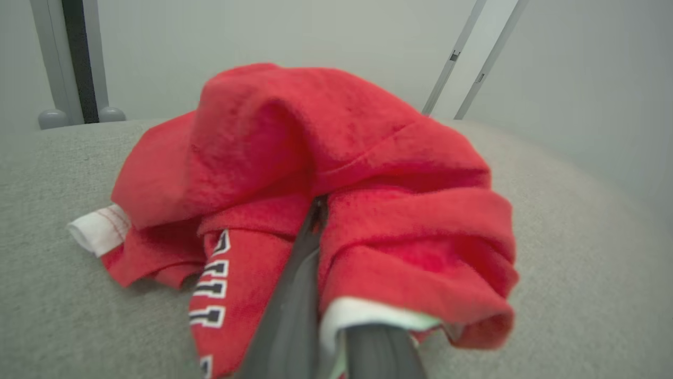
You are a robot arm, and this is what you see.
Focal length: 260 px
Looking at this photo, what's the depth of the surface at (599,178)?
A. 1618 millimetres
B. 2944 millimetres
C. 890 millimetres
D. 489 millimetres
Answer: D.
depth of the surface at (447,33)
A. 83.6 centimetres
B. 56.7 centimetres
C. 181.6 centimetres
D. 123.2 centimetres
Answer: A.
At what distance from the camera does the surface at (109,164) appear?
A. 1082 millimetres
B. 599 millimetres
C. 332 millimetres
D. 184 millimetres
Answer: D.
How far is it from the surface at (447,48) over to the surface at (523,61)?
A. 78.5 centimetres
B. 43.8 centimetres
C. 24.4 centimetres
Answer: C.
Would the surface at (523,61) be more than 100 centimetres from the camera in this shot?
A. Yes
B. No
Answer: B.
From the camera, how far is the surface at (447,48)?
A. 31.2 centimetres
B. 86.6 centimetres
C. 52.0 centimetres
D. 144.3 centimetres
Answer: B.
